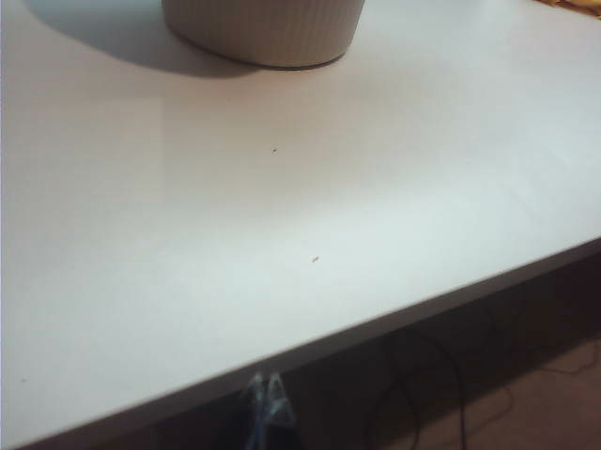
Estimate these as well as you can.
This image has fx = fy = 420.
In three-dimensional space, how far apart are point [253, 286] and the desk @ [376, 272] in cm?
Roughly 7.0 cm
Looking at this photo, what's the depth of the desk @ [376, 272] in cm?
Roughly 24.0 cm
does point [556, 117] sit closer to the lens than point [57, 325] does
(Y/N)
N
